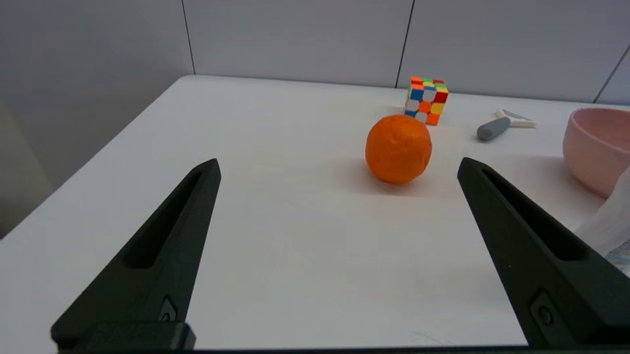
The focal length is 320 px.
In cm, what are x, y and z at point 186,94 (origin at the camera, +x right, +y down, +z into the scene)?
(-23.5, -15.4, 55.7)

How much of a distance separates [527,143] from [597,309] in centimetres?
50.2

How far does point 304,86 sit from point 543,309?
0.58 metres

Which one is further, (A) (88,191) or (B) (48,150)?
(B) (48,150)

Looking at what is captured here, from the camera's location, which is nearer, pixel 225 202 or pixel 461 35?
pixel 225 202

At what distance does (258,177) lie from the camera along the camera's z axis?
37.7cm

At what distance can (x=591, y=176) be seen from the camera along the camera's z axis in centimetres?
36.3

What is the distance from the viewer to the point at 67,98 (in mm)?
675

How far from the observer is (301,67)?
61.8cm

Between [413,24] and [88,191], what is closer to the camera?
[88,191]

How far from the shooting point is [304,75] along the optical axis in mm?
629

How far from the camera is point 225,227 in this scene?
1.016ft

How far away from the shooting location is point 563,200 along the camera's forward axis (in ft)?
1.23

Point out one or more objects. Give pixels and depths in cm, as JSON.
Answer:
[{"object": "orange", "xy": [398, 148], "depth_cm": 33.8}]

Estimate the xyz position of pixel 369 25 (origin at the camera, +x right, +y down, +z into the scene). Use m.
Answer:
(0.088, -0.278, 0.563)

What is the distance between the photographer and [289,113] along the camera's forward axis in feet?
1.70

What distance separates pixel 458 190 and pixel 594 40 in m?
0.46

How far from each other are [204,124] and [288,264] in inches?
11.36
